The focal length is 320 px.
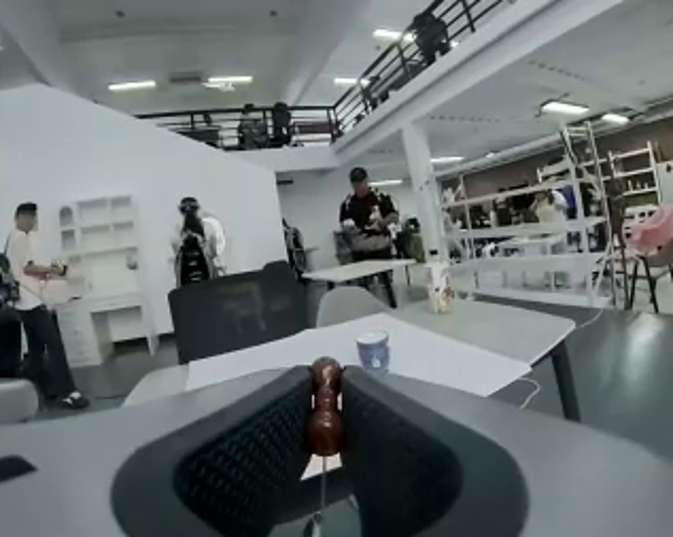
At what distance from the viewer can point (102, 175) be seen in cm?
325.6

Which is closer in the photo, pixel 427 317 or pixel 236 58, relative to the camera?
pixel 427 317

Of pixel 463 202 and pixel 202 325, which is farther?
pixel 463 202

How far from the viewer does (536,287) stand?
3.945 m

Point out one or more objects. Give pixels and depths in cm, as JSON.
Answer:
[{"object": "spoon", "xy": [325, 408], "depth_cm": 10.5}]

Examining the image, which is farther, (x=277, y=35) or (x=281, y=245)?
(x=277, y=35)

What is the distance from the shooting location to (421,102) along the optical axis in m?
3.611

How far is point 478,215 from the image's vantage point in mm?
4042

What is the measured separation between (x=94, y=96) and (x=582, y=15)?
8166 mm

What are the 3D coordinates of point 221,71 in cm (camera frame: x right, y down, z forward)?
(-261.7, -440.4, 616.6)

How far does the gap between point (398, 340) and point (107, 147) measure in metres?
4.144

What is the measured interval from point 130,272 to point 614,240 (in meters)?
5.187

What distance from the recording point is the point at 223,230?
391.0cm

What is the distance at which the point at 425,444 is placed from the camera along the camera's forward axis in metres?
0.071

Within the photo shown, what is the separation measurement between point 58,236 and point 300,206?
4052 millimetres

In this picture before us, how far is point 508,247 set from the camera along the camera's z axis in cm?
409.7

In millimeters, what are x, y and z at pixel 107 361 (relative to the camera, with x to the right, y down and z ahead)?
(-2549, 1121, 3159)

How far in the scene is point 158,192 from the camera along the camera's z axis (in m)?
3.553
